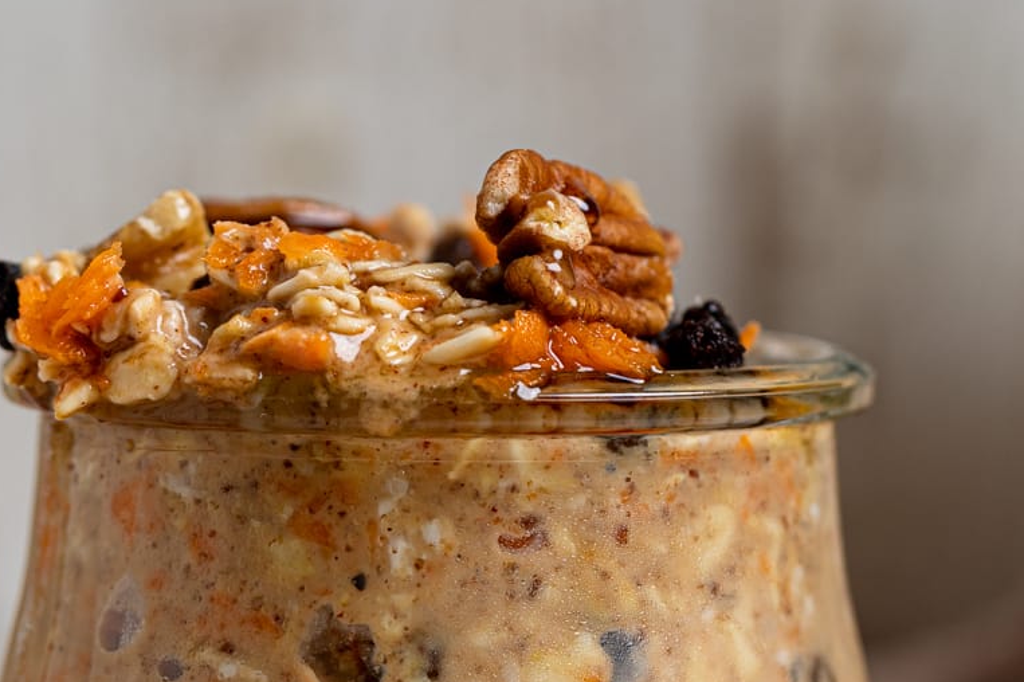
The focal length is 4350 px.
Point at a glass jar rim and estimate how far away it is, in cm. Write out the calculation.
Position in the image: (532, 404)
Opposite edges: (24, 404), (873, 390)
Size in the image = sqrt((873 - 24)^2 + (404 - 390)^2) = 849 px
Actual size: about 7.4 cm
Distance = focal length * actual size / size in the image = 4350 * 7.4 / 849 = 37.9 cm
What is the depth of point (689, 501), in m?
0.386
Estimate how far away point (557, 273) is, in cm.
38.2
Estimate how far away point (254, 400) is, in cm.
37.6
